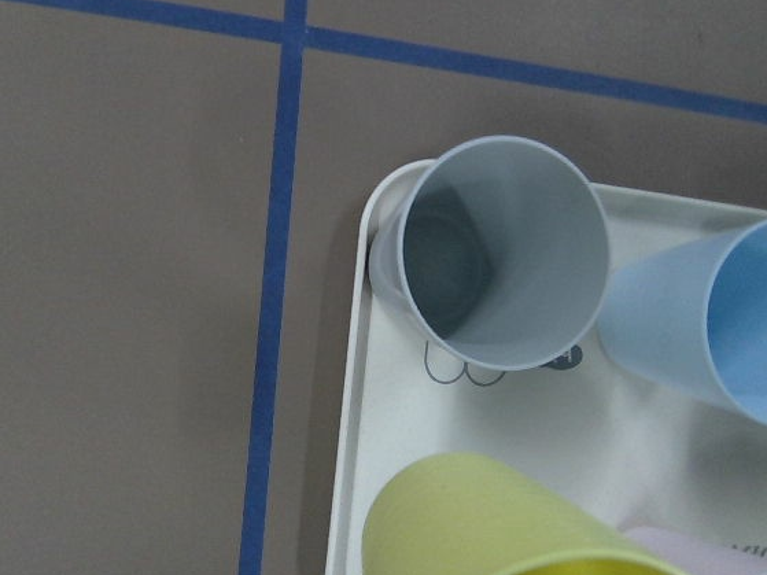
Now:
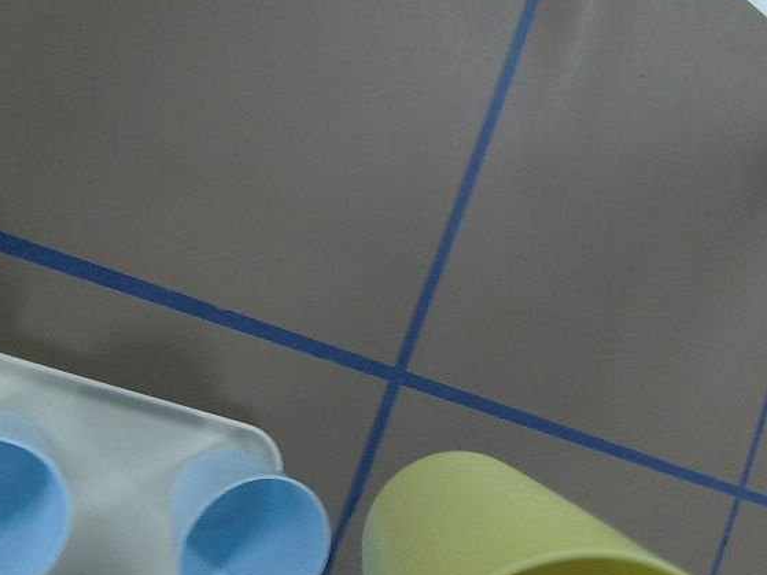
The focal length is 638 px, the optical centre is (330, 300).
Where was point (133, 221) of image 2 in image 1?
[697, 38]
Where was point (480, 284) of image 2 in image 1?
out of view
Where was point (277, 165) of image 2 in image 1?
out of view
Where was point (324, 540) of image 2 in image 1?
out of view
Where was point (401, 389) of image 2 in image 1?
out of view
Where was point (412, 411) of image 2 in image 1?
out of view
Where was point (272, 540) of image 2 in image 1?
out of view
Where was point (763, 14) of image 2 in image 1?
out of view
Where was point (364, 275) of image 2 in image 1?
out of view
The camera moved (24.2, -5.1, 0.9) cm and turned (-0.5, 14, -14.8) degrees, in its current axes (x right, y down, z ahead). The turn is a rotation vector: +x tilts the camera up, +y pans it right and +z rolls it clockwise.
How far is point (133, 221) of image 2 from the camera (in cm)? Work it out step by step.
In image 1: (697, 38)
Lens distortion: small
With the camera's turn undone = (697, 38) rotated by (0.5, -14, 14.8) degrees = (561, 133)
Disparity in x = 561 - 133 = 428 px
Pixels from centre = 561 - 330 = 231 px
Depth = (focal length × move right - pixels from centre × move ahead) / disparity = (638 × 24.2 - 231 × 0.9) / 428 = (15439.6 - 207.9) / 428 = 15231.7 / 428 = 35.6 cm
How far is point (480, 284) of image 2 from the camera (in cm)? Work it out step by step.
In image 1: out of view, so can't triangulate
Depth by eye ≈ 45.4 cm
